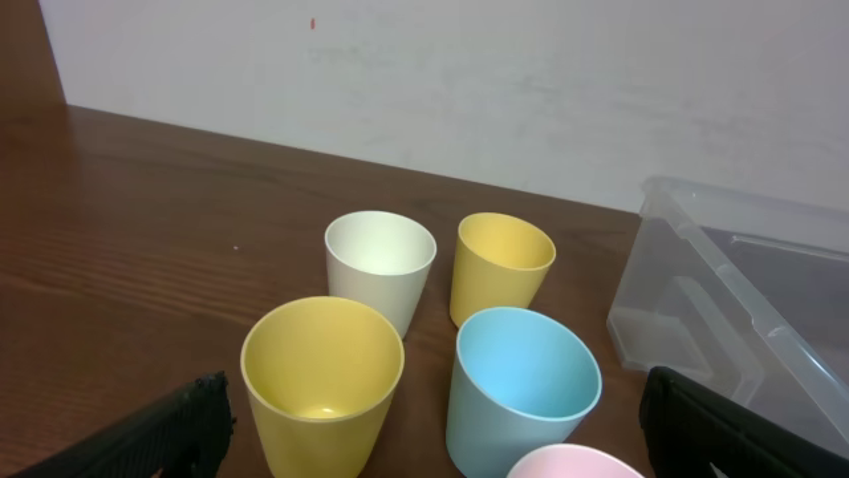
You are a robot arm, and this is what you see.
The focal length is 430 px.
Judging by the image, which way, down or up, should the yellow cup seen at x=506, y=250 go to reach the blue cup seen at x=525, y=377? -> Down.
Determine whether the gripper fingers lie to the left or right of the blue cup seen at x=525, y=377 in image coordinates. -> Left.
If only the yellow cup seen at x=506, y=250 can move, must it move right to line up with the gripper? Yes or no? -> No.
